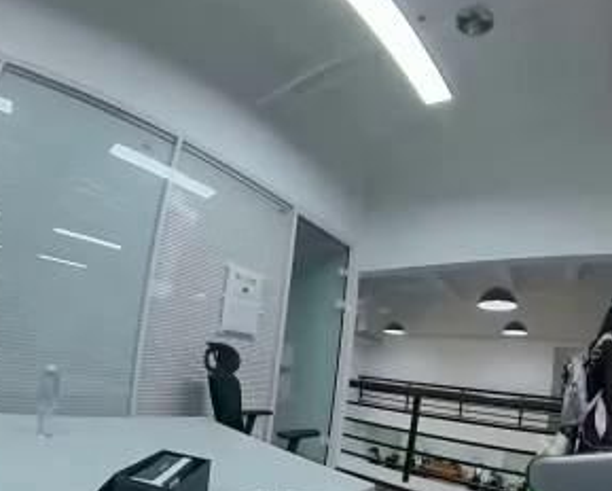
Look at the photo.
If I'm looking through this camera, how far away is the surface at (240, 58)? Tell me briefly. Looks like 257cm.
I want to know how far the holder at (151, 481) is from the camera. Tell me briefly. 42cm from the camera.
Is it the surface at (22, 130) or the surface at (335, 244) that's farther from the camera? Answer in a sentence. The surface at (335, 244) is deeper.
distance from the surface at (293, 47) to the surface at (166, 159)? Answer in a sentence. The distance is about 152cm.
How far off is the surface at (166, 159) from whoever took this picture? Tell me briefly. Depth: 189cm.
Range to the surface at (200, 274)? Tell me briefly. About 191cm from the camera.
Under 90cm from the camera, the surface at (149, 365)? No.
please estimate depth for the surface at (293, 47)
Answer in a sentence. The depth is 262cm.
